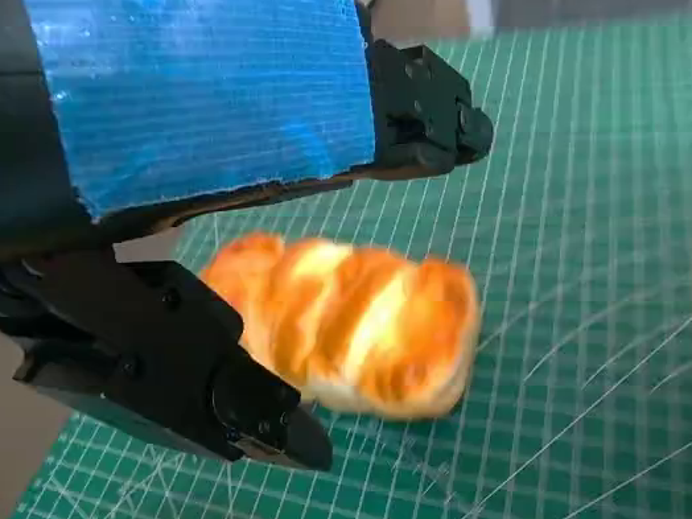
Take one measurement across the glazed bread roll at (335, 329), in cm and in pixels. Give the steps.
Physical size: about 5.9 cm
Opposite edges: (323, 405), (349, 246)
Size in the image = sqrt((349 - 323)^2 + (405 - 246)^2) = 161 px
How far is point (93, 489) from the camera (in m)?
0.206
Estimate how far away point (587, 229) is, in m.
0.216
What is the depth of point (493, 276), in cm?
21.5
